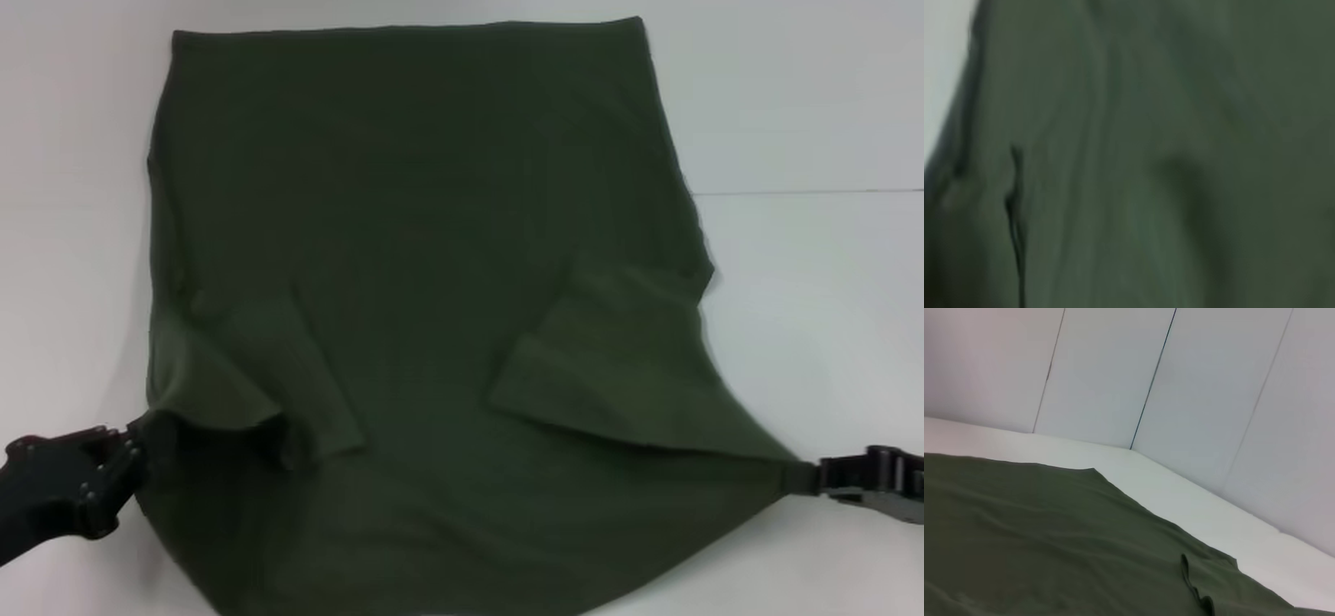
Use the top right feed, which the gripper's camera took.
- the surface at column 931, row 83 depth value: 33 inches.
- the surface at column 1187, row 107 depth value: 16 inches.
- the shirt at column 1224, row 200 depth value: 14 inches.
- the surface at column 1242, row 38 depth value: 15 inches.
